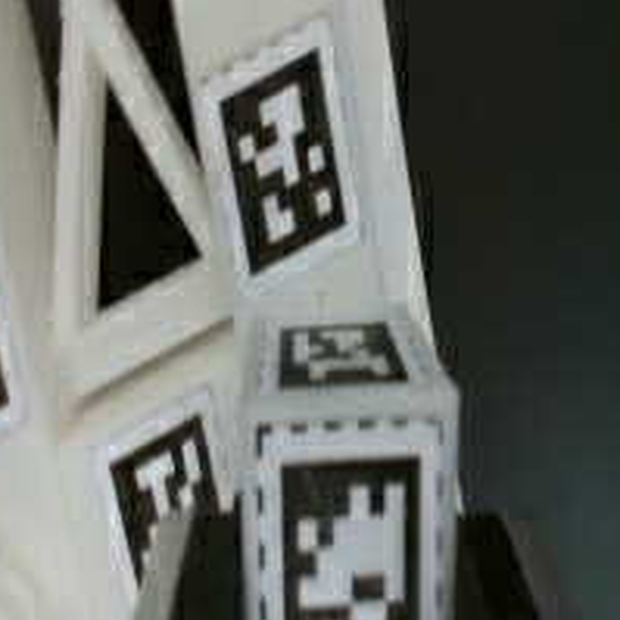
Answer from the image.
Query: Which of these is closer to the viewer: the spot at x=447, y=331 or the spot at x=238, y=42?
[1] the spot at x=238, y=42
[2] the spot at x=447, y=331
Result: 1
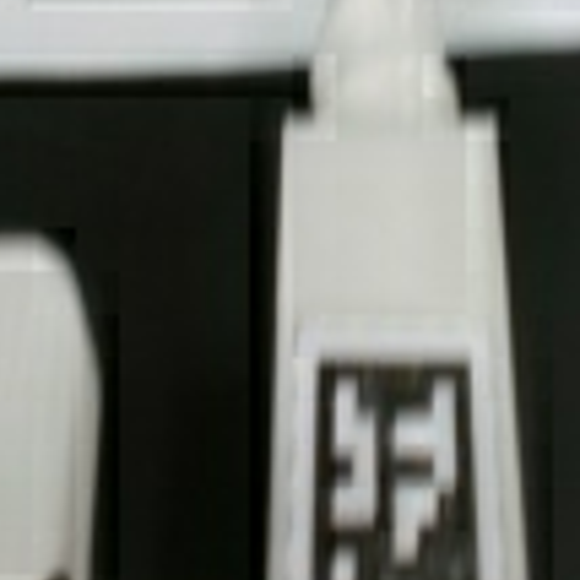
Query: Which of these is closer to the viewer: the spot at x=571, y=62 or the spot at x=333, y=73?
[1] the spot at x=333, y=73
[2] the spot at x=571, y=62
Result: 1
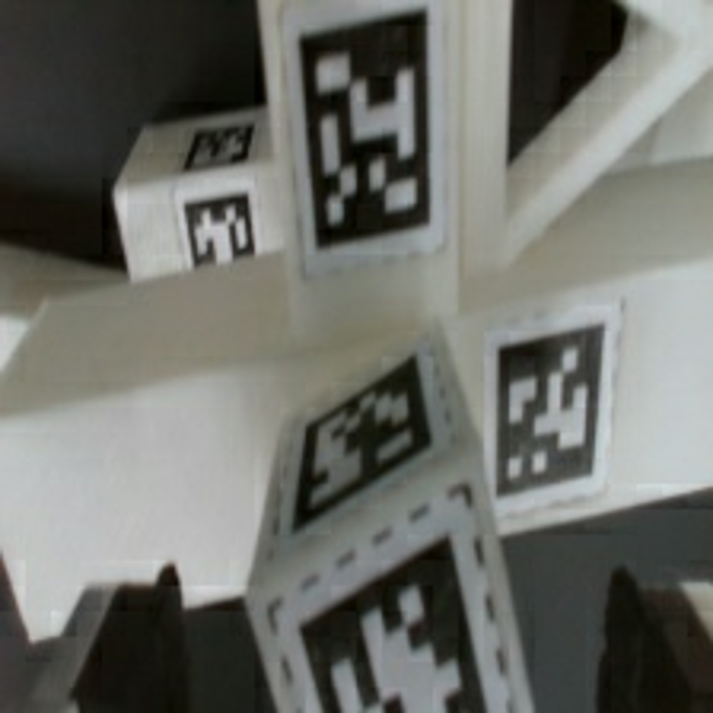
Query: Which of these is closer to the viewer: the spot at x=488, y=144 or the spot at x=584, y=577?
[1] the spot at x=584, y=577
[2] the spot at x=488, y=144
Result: 2
